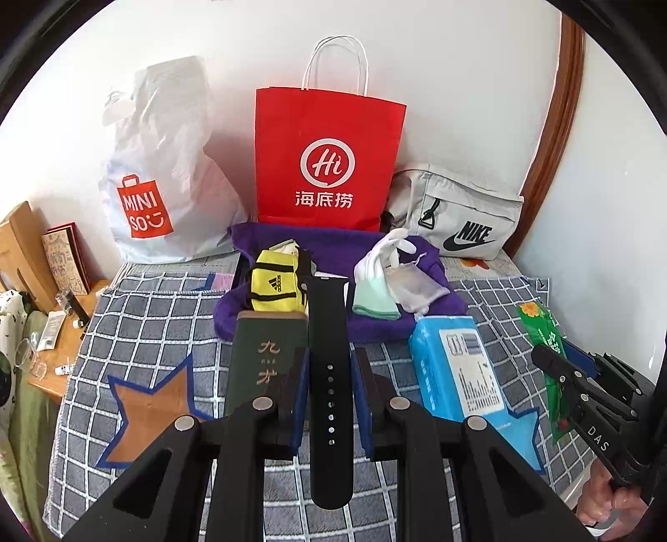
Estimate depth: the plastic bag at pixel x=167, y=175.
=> Roughly 25.6 cm
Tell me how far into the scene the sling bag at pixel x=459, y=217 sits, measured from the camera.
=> Roughly 44.2 cm
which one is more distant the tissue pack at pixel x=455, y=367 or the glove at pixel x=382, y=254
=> The glove
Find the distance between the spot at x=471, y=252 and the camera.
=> Roughly 49.7 cm
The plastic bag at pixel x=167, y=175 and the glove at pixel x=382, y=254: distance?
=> Roughly 33.5 cm
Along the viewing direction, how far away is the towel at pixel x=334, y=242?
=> Roughly 45.2 cm
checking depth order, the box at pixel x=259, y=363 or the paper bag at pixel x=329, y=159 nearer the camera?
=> The box
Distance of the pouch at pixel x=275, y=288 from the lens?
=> Roughly 33.9 cm
